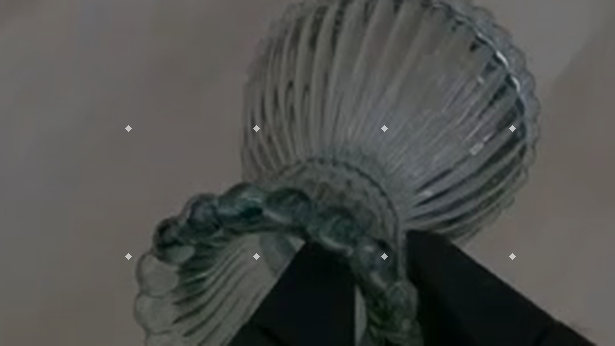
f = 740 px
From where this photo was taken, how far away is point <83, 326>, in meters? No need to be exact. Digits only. 0.28
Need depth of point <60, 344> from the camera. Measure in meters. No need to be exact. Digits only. 0.28
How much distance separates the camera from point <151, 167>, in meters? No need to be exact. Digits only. 0.30
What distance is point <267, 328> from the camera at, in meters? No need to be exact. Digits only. 0.08
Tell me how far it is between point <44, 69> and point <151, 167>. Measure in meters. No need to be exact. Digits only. 0.06
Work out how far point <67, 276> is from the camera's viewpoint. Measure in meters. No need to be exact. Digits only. 0.28
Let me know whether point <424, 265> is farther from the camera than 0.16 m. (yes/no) No
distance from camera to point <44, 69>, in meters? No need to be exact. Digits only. 0.29
